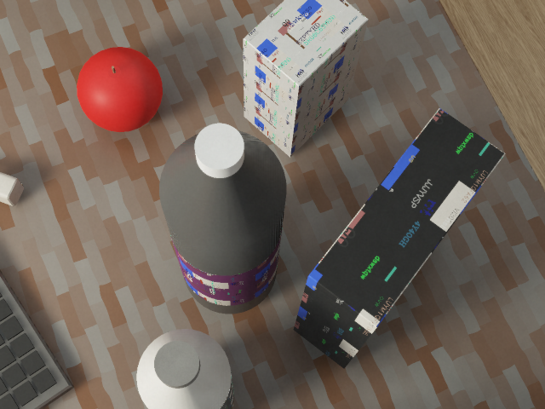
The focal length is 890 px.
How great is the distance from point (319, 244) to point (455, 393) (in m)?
0.183

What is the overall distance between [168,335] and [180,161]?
142 mm

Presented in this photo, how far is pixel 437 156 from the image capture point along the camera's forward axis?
638mm

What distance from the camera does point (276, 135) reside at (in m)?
0.848

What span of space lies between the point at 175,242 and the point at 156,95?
0.742 ft

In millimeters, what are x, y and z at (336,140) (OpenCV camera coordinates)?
(63, -63, 875)

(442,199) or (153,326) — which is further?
(153,326)

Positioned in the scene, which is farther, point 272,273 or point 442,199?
point 272,273

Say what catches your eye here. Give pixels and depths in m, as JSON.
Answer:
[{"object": "box", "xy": [301, 67], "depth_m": 0.719}]

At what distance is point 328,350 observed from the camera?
30.91 inches

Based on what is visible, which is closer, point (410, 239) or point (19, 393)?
point (410, 239)

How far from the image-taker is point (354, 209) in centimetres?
85.4

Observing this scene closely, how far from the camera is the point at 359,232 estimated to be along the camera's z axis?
0.619 metres

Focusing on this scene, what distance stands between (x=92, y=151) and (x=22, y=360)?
0.211 m

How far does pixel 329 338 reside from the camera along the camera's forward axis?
29.00 inches

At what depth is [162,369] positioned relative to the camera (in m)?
0.585

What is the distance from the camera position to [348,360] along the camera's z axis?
0.758 m

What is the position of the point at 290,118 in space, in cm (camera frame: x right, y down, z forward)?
(1.6, -7.6, 78.5)
